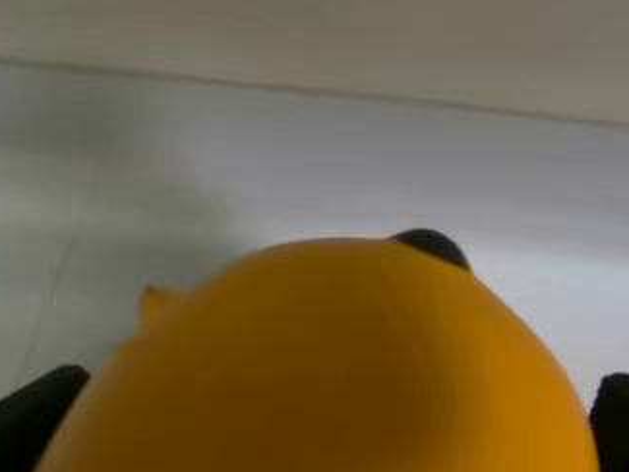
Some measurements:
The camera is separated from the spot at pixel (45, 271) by 19.9 centimeters.
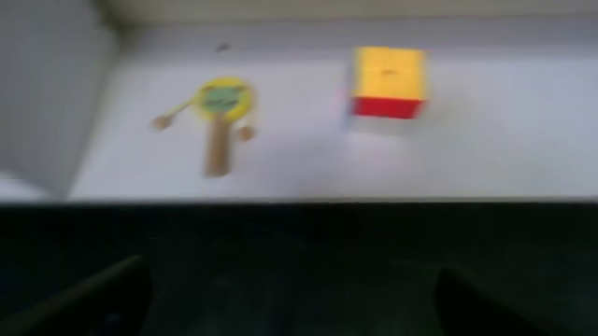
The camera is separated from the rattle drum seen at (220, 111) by 29.2 centimeters.
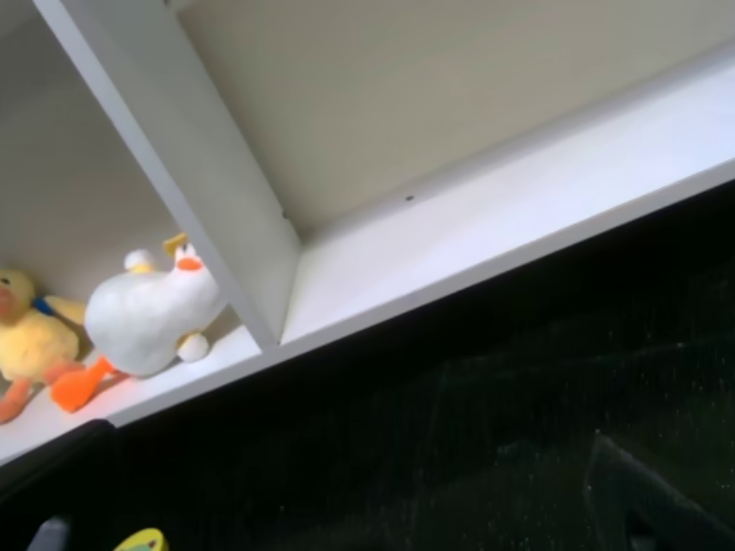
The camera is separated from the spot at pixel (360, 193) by 50.7 centimeters.
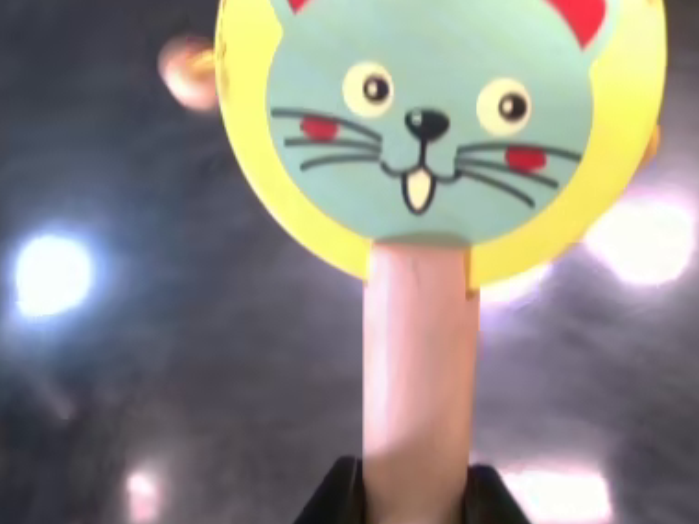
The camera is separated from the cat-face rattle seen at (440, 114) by 6.7 centimeters.
